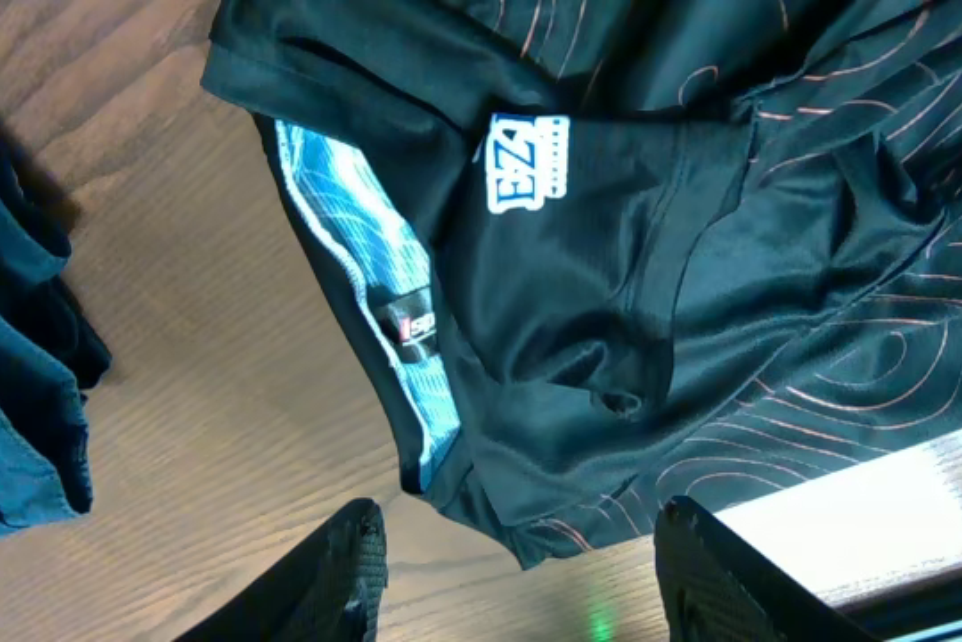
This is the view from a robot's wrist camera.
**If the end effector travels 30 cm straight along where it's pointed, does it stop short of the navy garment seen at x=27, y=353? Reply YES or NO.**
NO

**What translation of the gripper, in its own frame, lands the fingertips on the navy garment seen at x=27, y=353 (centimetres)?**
19 left, 4 down and 12 forward

